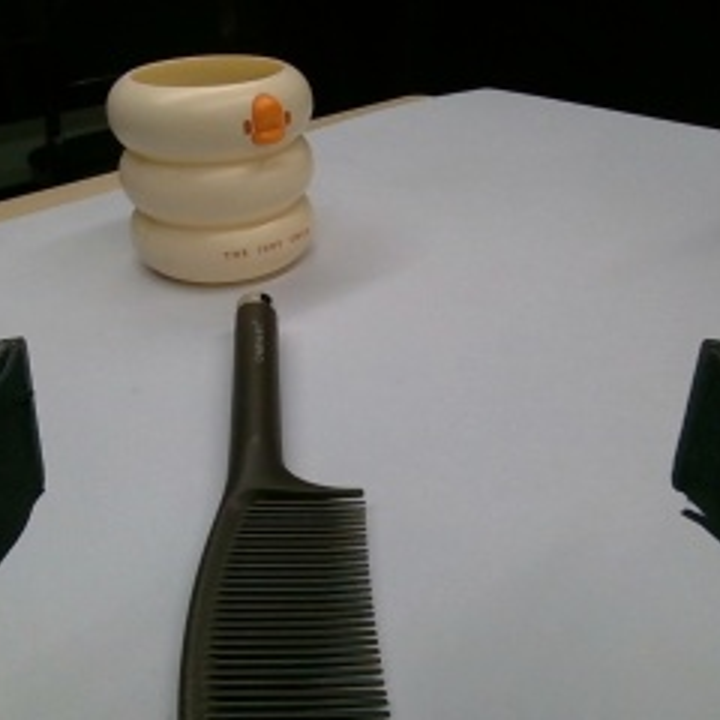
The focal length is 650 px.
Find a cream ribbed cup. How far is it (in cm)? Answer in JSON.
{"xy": [208, 112], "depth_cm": 29.1}
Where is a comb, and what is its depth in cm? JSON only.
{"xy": [283, 658], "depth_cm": 16.8}
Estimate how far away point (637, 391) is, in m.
0.263
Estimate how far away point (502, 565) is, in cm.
19.4
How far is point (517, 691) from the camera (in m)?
0.163
